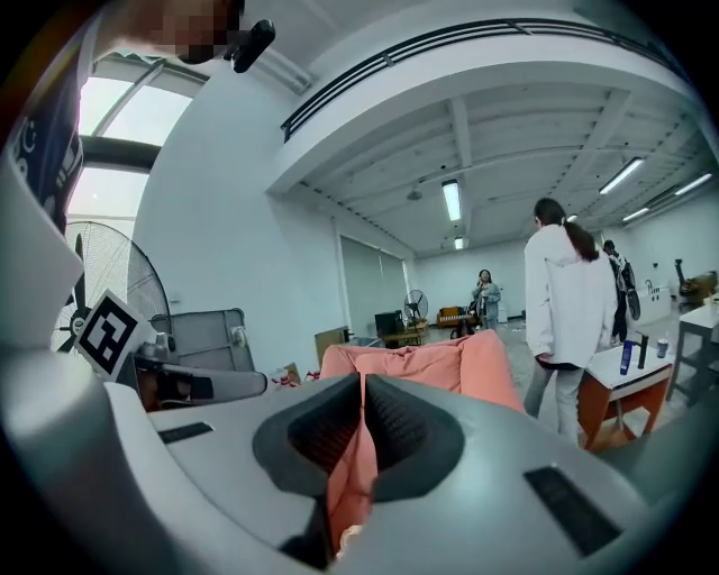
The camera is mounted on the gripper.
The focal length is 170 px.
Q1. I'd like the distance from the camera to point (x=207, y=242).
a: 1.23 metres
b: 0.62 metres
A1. a: 1.23 metres

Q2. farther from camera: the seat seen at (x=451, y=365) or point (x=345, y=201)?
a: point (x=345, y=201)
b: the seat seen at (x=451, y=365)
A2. a: point (x=345, y=201)

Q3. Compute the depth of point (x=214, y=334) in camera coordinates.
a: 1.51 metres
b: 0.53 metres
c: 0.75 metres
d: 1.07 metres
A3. d: 1.07 metres

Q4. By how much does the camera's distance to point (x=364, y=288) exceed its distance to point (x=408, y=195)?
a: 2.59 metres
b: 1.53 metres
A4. b: 1.53 metres

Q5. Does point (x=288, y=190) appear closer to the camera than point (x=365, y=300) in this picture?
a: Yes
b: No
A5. a: Yes

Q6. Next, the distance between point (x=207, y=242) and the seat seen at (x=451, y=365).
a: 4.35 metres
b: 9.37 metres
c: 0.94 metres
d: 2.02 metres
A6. d: 2.02 metres

